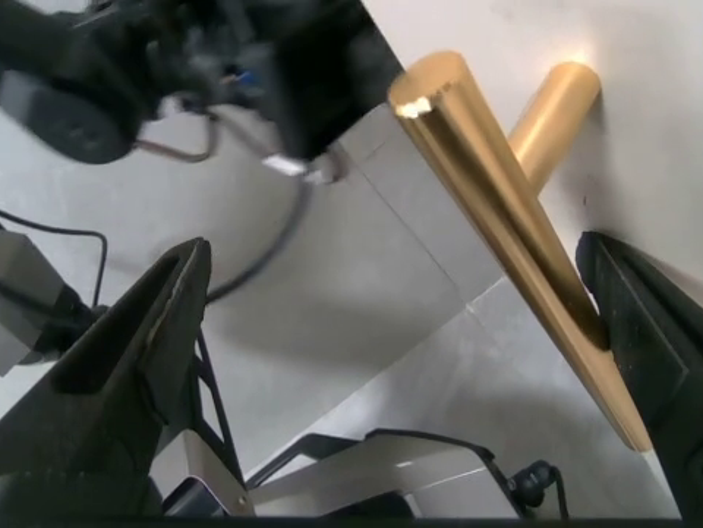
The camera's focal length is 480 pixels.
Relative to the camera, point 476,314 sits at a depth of 91 centimetres.
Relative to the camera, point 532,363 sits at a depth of 79 centimetres.
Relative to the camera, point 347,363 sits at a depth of 94 centimetres.
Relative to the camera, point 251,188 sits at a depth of 66 centimetres.
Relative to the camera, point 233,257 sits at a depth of 72 centimetres.
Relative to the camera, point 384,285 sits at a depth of 83 centimetres.
